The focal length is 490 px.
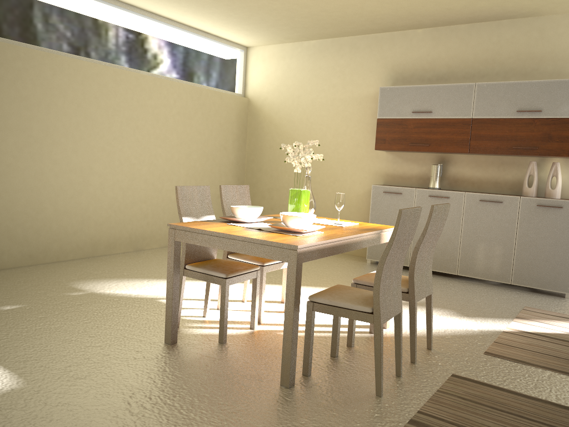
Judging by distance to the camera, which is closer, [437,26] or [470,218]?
[470,218]

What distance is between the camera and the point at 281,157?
747 cm

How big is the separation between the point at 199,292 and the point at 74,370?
1816 millimetres

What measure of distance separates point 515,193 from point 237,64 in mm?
4427

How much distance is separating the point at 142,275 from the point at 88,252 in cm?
107

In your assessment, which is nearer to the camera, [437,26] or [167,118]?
[437,26]

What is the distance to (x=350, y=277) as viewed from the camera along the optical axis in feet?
18.0

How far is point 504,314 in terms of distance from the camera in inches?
173

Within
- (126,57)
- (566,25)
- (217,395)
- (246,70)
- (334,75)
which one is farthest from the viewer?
(246,70)

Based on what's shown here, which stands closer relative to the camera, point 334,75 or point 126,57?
point 126,57

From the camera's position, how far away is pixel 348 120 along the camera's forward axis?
6805 mm

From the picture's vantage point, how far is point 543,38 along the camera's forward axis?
542 cm

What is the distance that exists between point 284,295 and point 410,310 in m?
1.43

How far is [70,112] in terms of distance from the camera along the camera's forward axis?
5.32 metres

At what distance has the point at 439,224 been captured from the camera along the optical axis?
3221mm

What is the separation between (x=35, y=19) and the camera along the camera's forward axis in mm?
5025

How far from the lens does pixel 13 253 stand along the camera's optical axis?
4.97 meters

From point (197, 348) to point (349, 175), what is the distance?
4180 mm

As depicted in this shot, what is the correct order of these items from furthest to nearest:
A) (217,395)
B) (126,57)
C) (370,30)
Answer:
(370,30) → (126,57) → (217,395)

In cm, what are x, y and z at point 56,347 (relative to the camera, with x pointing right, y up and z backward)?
(-141, -83, -305)

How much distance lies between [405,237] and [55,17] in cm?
452

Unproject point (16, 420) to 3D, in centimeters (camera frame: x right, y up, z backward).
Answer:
(-121, -93, -222)

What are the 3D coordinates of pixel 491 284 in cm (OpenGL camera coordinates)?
(233, -80, -555)
